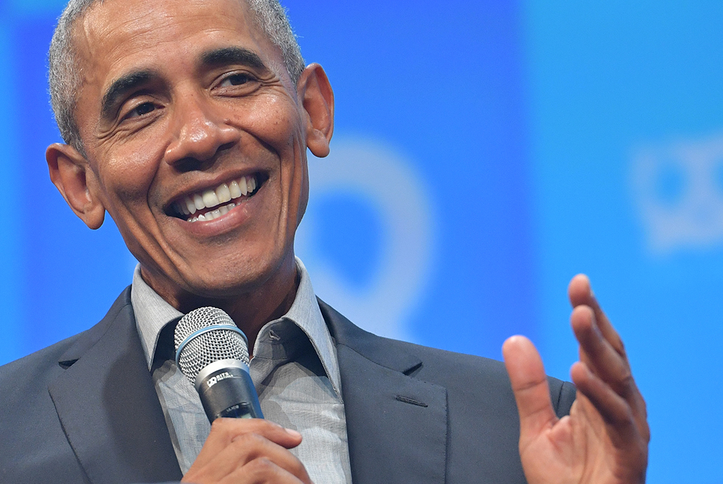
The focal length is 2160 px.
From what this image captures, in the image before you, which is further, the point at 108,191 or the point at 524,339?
the point at 108,191

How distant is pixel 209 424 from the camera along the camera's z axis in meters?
3.64

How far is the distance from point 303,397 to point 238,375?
0.95m

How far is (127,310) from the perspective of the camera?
12.8 feet

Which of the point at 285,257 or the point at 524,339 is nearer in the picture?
the point at 524,339

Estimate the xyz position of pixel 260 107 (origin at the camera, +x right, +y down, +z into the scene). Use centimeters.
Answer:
(-17, -23, 363)

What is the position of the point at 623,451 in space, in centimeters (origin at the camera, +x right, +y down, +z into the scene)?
(31, 25, 257)

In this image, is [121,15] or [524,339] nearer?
[524,339]

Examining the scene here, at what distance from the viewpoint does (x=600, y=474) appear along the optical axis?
105 inches

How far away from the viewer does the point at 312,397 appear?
380 cm

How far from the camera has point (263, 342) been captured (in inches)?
150

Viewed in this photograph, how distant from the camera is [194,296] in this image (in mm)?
3769

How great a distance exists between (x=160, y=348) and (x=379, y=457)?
0.43 metres

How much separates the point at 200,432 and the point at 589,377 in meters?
1.20

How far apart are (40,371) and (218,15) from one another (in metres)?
0.69

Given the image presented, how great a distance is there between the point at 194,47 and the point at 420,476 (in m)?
0.80

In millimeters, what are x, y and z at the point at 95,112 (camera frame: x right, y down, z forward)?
(-457, -221, 3701)

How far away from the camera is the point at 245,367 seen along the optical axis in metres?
2.90

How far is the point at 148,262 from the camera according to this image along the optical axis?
376 centimetres

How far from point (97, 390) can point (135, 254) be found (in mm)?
305

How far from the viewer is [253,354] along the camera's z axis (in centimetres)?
380
